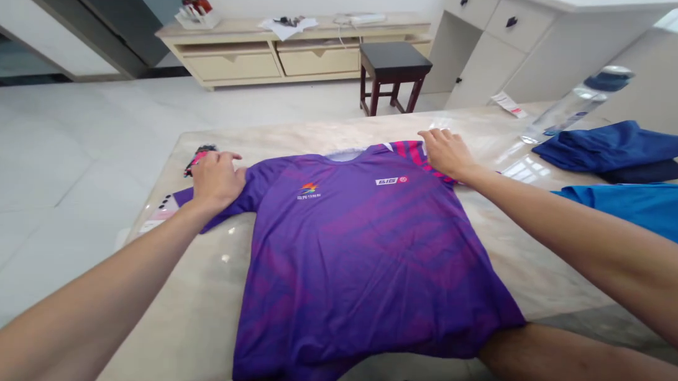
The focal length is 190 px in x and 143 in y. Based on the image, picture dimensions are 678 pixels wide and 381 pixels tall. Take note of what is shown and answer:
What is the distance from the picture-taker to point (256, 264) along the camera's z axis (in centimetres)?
37.5

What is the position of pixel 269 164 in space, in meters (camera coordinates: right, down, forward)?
(-0.171, -0.087, 0.506)

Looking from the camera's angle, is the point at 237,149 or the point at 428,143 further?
the point at 237,149

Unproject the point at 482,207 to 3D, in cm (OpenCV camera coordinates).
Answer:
(32.7, 5.2, 40.7)

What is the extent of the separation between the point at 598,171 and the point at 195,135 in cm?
109.8

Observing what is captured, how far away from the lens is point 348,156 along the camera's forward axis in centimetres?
50.3

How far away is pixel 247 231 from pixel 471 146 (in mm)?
691

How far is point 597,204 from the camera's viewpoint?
31.5 centimetres

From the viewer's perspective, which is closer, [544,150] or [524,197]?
[524,197]

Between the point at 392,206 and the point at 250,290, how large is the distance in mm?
327

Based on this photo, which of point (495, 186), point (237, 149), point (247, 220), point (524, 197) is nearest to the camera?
point (524, 197)

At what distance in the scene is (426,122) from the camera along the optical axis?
0.606m

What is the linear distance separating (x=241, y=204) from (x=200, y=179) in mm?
99

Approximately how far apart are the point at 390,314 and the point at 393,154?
43.3 cm

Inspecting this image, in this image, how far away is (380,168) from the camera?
0.479 metres

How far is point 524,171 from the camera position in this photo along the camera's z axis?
493mm

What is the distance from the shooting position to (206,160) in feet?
1.334

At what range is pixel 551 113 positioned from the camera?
43.2cm

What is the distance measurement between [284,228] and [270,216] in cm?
4.9

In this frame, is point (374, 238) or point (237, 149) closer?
point (374, 238)

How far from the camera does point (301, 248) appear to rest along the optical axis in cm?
38.3

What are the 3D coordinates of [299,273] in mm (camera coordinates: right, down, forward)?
(-67, 194, 357)

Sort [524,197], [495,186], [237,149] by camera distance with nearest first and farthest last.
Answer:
[524,197] < [495,186] < [237,149]
